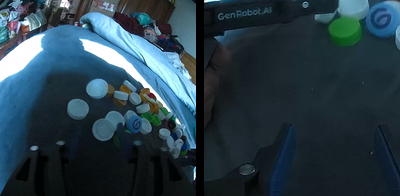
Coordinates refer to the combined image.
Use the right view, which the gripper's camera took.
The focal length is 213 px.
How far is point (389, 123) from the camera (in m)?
0.14
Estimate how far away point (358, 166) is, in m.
0.13
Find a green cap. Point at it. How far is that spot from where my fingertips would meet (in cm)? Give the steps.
Where the fingertips would meet: at (334, 132), depth ≈ 12.9 cm
Green cap: at (344, 30), depth ≈ 18.4 cm
Ahead = object depth - fingertip depth = 18.4 - 12.9 = 5.5 cm
Right of the fingertips ≈ 1.0 cm
Down from the fingertips ≈ -7.5 cm
Straight-line distance = √(ahead² + right² + down²) = √(5.5² + 1.0² + (-7.5)²) = 9.4 cm
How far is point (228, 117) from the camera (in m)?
0.18
